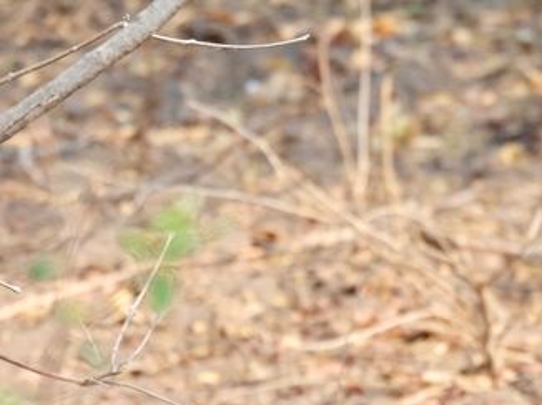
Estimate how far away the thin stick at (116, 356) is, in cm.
738.3
